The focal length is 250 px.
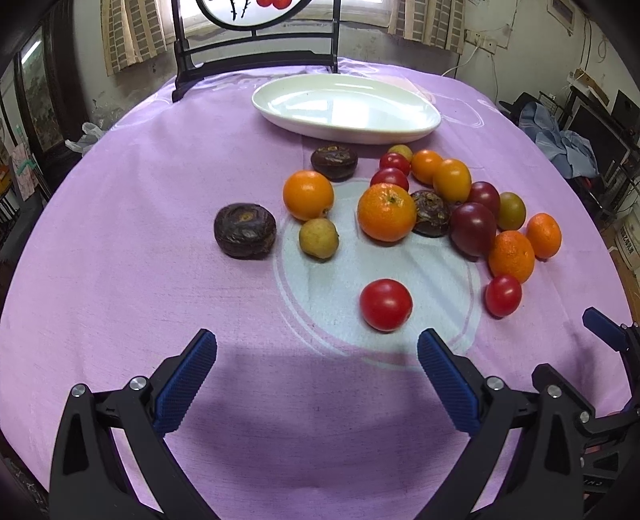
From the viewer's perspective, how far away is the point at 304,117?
28.1cm

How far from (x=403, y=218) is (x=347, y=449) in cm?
14.7

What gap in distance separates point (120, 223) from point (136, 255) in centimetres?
5.7

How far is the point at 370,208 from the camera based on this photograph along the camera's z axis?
0.530 ft

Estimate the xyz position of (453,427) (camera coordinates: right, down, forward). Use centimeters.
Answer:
(8.1, 9.8, 10.5)

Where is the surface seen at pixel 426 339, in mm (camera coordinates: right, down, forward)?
(51, 35, 102)

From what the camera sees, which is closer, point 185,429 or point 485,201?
point 185,429

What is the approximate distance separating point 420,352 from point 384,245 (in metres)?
0.09

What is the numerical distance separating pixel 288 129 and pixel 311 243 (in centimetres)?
15.6

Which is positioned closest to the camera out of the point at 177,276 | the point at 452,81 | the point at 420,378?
the point at 420,378

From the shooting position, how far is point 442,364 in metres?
0.08

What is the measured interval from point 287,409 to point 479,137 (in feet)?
1.45

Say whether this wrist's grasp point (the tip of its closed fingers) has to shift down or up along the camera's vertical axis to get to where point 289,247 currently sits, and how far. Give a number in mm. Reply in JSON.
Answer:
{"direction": "up", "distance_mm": 47}

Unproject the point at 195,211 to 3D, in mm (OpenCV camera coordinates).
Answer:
(-105, -45, 191)

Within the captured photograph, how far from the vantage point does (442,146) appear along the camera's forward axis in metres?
0.27

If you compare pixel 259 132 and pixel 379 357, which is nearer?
pixel 379 357

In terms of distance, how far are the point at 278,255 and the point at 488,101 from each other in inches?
27.59

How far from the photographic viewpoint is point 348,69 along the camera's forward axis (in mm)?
448

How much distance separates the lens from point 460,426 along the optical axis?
61 millimetres

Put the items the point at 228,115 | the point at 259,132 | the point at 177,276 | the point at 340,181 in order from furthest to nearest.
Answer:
1. the point at 228,115
2. the point at 259,132
3. the point at 340,181
4. the point at 177,276

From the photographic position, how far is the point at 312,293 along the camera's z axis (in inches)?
6.09

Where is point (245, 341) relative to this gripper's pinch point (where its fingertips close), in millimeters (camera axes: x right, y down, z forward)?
(-42, 11, 6)

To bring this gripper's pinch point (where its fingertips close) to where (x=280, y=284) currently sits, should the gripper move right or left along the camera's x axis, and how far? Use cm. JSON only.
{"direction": "left", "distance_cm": 2.3}

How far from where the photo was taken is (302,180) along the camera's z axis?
0.548 ft

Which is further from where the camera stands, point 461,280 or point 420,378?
point 461,280

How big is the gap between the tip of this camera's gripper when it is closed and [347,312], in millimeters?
26

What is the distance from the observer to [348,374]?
12.7cm
